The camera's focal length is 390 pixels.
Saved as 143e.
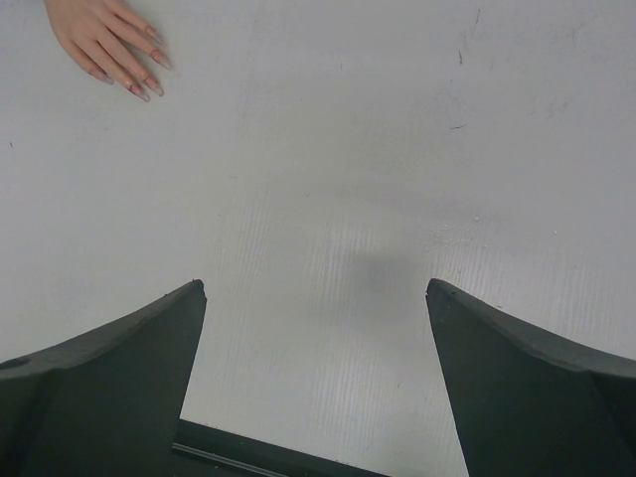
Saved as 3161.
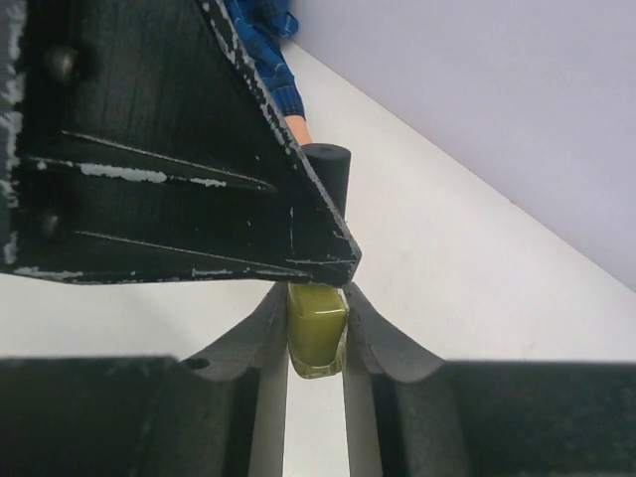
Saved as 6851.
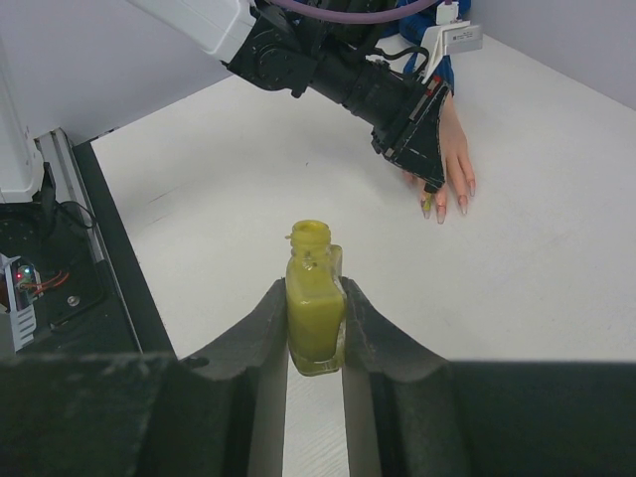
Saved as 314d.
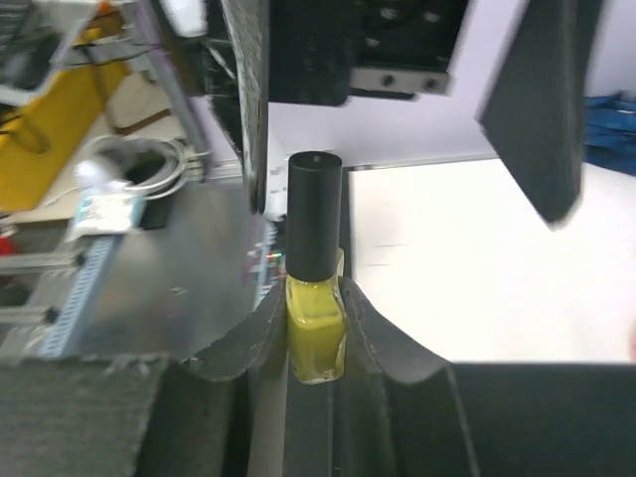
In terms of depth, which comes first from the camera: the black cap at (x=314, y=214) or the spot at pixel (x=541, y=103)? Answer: black cap at (x=314, y=214)
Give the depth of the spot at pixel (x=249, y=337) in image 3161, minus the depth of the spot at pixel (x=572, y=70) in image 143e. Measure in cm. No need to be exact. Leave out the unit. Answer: -26
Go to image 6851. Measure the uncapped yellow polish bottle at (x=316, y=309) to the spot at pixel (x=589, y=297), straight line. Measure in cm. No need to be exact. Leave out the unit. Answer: 42
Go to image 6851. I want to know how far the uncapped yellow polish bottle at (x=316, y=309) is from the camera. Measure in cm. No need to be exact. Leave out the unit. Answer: 11
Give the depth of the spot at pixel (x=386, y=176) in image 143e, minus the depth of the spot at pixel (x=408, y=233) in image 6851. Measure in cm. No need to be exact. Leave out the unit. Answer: -10
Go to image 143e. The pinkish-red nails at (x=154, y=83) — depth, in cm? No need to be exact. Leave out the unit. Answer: 43
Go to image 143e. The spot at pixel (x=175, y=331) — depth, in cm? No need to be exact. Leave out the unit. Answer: 12
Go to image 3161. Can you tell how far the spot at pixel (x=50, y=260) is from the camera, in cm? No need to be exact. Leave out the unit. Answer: 7
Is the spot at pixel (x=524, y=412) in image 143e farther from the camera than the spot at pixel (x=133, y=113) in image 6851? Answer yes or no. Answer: no
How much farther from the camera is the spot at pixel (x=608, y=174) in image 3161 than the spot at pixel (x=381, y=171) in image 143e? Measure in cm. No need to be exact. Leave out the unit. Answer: 22
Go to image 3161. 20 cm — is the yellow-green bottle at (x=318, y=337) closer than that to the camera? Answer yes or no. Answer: yes
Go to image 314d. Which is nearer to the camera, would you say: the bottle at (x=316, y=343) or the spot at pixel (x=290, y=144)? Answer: bottle at (x=316, y=343)
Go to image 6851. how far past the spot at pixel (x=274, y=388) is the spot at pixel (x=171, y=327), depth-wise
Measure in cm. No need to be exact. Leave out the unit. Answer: 36
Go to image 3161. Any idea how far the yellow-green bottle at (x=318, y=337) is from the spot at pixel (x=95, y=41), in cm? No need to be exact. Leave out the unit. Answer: 9
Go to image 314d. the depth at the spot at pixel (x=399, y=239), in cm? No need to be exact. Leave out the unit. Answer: 70
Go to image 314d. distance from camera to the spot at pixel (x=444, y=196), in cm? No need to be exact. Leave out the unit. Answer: 75
